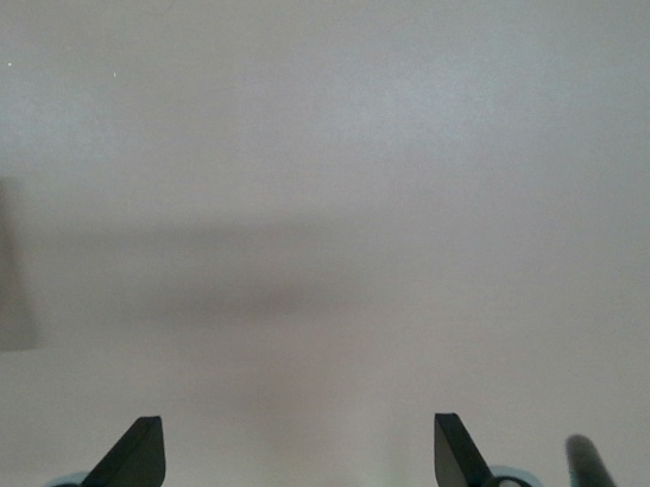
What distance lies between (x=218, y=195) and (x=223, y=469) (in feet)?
1.402

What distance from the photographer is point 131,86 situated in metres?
0.606

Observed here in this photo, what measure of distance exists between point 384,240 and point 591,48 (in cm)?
35.1

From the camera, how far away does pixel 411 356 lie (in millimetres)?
658

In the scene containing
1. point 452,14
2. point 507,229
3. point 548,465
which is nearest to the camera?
point 452,14

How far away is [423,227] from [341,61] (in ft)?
0.789

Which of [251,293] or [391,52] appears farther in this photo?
[251,293]

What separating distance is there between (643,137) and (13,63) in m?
0.825

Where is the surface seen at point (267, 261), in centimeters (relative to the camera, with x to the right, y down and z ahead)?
(-7.9, 2.6, 64.2)

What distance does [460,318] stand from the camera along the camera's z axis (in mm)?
643

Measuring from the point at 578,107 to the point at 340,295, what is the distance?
1.293 feet

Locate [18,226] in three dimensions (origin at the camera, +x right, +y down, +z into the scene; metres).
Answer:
(-0.434, -0.024, 0.651)

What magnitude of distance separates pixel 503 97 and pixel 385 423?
19.08 inches

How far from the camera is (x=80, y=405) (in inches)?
27.56

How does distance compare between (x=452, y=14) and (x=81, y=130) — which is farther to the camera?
(x=81, y=130)

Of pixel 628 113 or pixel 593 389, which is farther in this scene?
pixel 593 389

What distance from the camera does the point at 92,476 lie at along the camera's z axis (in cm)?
11.5

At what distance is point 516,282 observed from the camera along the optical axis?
629mm

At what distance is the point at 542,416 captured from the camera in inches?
26.16

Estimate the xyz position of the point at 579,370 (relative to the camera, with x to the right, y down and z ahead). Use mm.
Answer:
(366, 182, 648)

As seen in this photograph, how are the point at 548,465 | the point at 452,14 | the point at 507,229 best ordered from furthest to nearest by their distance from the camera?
the point at 548,465 → the point at 507,229 → the point at 452,14

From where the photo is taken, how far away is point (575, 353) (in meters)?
0.644

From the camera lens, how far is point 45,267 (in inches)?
26.00
